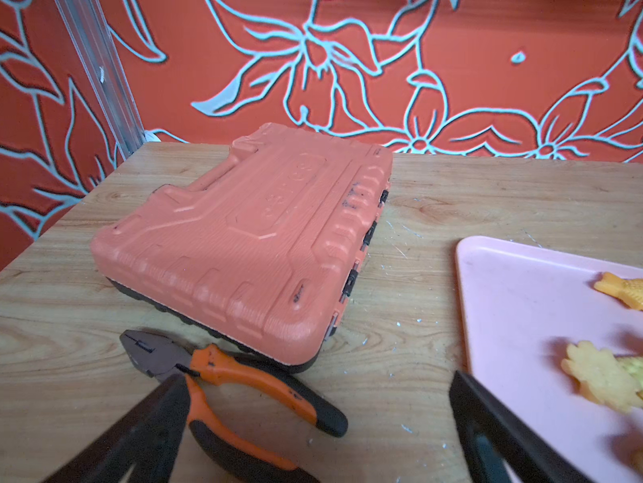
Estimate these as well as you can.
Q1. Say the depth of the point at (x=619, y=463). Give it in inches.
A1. 6.5

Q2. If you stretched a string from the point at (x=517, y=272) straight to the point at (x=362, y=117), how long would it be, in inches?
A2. 12.4

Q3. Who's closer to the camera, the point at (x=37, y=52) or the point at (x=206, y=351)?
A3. point at (x=206, y=351)

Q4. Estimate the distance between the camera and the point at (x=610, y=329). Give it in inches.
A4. 9.1

